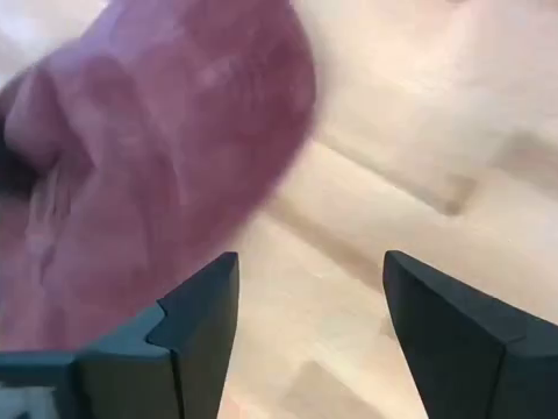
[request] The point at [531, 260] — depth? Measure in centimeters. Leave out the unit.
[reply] 14.3
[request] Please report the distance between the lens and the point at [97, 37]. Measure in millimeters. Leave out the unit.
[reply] 215
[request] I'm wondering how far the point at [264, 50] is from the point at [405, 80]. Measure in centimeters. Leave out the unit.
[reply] 6.8
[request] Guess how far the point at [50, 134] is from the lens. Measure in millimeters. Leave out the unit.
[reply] 226
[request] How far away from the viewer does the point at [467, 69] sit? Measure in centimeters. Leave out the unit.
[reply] 15.5
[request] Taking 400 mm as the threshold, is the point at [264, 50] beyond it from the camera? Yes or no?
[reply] No
